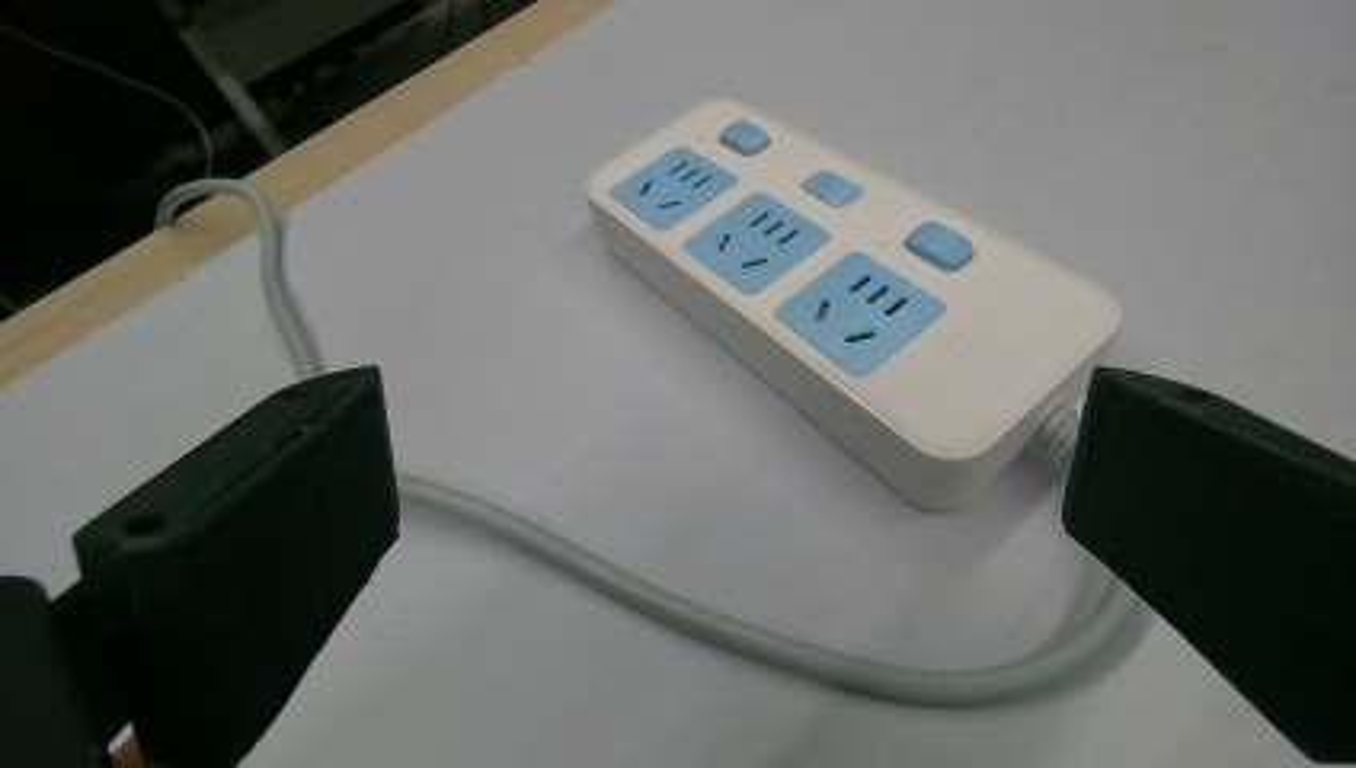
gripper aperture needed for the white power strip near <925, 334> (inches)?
Approximately 2.9 inches.
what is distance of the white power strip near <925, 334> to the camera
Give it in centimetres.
18.2 centimetres.
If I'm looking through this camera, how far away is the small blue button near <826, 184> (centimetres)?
Close to 22.3 centimetres.
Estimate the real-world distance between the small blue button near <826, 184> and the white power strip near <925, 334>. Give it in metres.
Around 0.068 metres, point to point.
